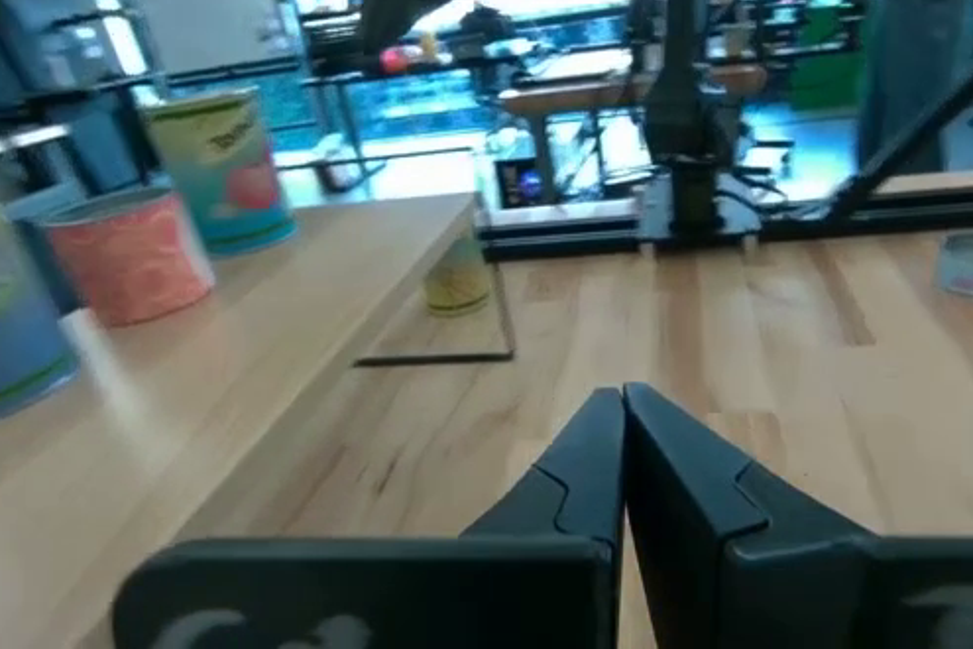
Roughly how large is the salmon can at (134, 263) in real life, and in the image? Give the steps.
True size ≈ 6.9 cm
Edges: (104, 197), (158, 315)
Size in the image = √((158 − 104)² + (315 − 197)²) = 130 px
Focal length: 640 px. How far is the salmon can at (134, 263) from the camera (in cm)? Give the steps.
Distance from the camera = focal length × true size ÷ size in the image = 640 × 6.9 ÷ 130 = 34.0 cm
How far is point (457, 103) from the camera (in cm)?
365.5
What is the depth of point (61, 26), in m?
3.340
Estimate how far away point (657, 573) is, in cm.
8.2
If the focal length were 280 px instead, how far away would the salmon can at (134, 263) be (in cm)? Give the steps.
Distance from the camera = focal length × true size ÷ size in the image = 280 × 6.9 ÷ 130 = 14.9 cm
